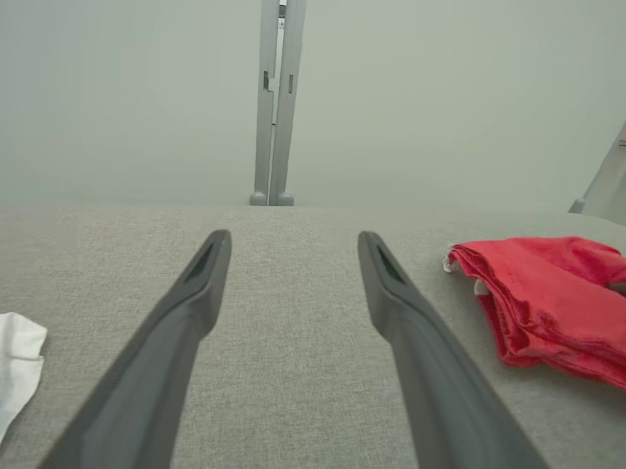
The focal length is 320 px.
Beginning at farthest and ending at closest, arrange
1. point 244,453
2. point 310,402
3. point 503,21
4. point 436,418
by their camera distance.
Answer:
point 503,21 → point 310,402 → point 244,453 → point 436,418

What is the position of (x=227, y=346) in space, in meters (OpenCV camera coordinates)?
(-0.060, 0.079, 0.221)

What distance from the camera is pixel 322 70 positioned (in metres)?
0.639

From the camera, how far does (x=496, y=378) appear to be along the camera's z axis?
0.234 metres

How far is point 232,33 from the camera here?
1.850 feet

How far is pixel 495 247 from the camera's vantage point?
301 millimetres

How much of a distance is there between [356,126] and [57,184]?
0.664 meters

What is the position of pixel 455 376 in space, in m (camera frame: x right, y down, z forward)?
(0.029, 0.029, 0.067)

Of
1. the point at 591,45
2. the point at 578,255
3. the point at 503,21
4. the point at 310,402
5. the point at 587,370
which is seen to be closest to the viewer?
the point at 310,402

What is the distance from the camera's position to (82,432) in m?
0.047

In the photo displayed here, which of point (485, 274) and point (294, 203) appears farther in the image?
point (294, 203)

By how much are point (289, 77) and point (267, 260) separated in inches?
18.59

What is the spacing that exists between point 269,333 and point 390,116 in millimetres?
633

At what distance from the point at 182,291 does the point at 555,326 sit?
248mm

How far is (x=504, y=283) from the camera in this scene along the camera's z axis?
0.247 metres

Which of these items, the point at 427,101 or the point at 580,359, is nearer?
the point at 580,359

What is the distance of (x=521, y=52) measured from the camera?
71.6cm

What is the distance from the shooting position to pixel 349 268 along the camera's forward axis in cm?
31.5

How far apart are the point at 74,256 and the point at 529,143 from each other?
101.6 cm

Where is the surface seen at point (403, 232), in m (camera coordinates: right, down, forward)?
(0.112, -0.003, 0.402)

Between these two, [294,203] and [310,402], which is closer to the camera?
[310,402]

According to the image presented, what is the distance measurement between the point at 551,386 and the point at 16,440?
34.0 cm

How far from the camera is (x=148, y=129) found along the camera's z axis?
0.611 m
